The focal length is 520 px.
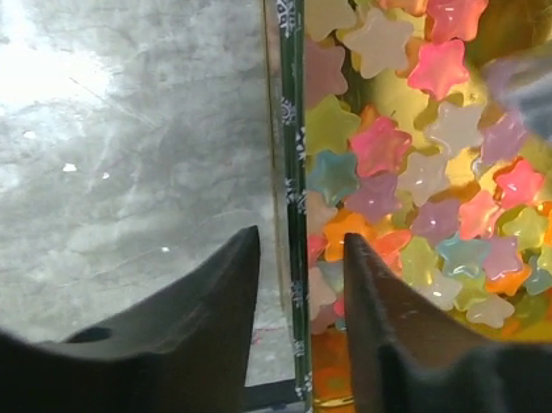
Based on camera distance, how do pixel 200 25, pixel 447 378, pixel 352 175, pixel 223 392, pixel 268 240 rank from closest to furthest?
pixel 447 378 → pixel 223 392 → pixel 200 25 → pixel 352 175 → pixel 268 240

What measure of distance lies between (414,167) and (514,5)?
6.3cm

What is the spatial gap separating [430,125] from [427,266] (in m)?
0.061

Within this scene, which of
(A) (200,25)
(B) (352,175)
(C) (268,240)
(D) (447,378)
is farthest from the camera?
(C) (268,240)

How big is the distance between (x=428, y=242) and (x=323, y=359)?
2.40 inches

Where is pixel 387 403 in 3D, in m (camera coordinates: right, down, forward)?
(0.011, 0.019, 0.050)

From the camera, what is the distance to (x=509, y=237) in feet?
0.675

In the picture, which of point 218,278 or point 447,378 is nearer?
point 447,378

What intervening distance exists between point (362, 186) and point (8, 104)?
0.381 ft

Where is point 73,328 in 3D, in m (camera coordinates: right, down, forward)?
(-0.077, 0.046, 0.207)

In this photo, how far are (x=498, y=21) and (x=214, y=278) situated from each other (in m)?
0.124

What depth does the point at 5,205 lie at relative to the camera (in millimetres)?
176

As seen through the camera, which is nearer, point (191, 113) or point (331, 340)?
point (191, 113)

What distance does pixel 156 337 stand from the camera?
0.076m

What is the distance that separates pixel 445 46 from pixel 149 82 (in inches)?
3.74

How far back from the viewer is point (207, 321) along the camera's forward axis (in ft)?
0.274

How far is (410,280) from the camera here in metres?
0.206

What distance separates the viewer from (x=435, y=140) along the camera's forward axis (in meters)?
0.179

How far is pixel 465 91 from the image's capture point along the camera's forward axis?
0.171 m

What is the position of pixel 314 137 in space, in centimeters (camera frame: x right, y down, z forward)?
(1.3, -2.3, 16.9)

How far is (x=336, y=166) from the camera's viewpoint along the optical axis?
6.95 inches

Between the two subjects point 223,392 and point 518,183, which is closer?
point 223,392

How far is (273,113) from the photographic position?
0.173 metres
